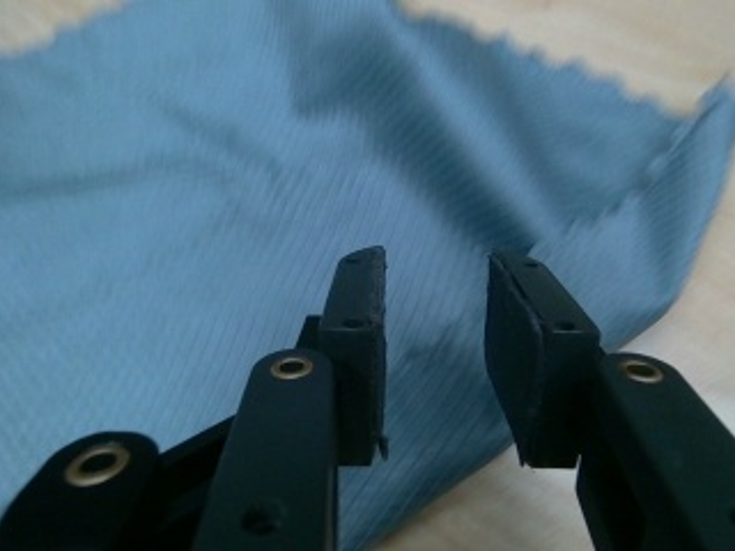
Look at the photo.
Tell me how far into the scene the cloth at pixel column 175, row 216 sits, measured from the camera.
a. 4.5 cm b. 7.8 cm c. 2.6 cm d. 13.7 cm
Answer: d. 13.7 cm
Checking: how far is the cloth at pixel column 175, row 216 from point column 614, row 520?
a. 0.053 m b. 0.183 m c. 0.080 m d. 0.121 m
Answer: d. 0.121 m
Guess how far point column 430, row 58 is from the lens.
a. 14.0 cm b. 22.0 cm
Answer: a. 14.0 cm
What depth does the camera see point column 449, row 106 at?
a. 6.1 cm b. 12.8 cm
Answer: b. 12.8 cm
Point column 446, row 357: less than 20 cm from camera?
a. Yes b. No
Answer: a. Yes
